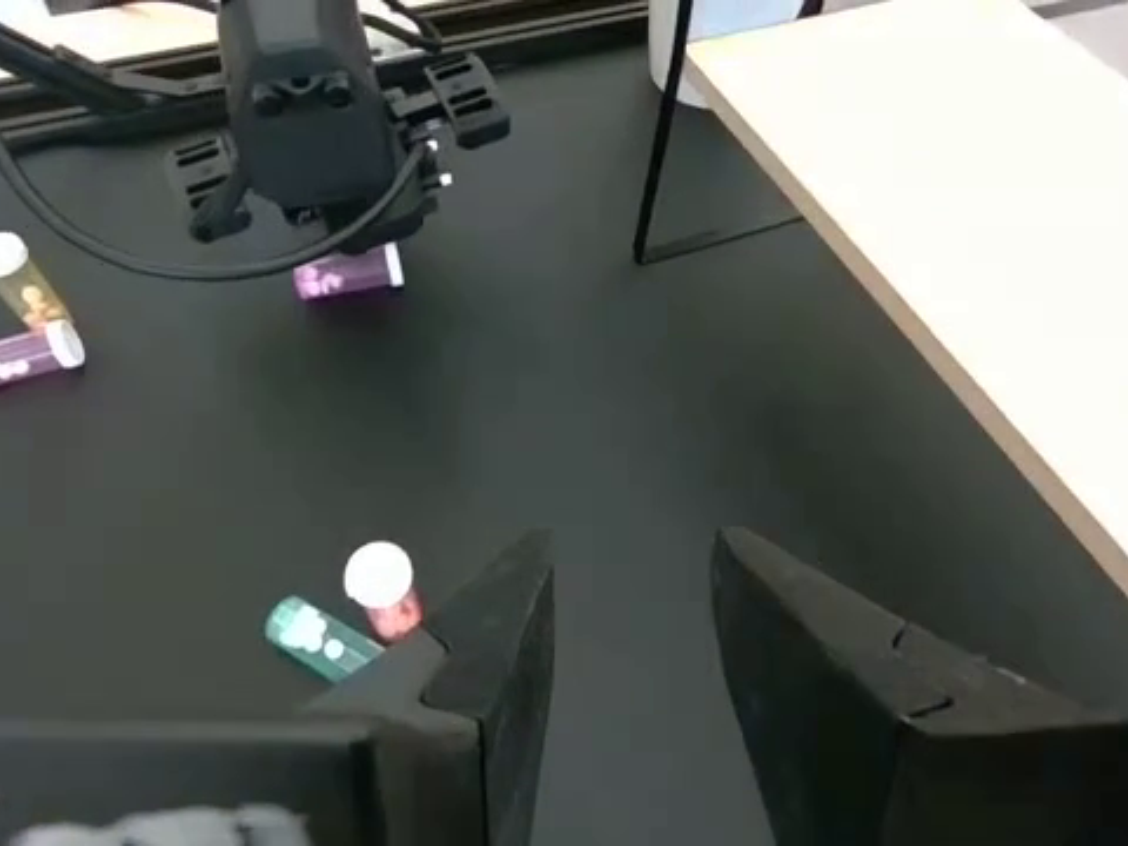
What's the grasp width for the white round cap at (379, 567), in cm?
2.8 cm
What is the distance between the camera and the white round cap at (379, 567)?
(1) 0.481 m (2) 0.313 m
(2) 0.313 m
